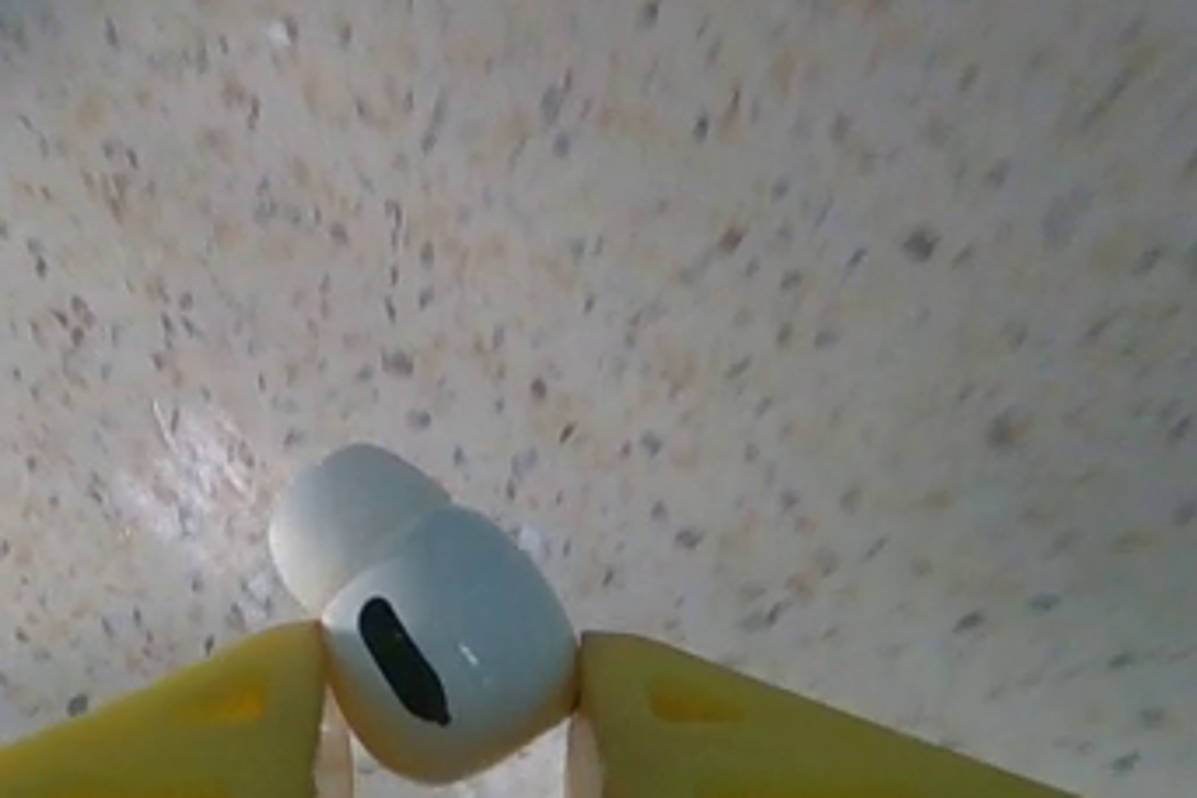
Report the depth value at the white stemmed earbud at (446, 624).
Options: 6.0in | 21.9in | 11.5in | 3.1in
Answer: 3.1in
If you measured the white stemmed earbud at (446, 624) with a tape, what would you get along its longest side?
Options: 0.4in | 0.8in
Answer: 0.8in
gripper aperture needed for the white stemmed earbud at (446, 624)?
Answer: 0.5in
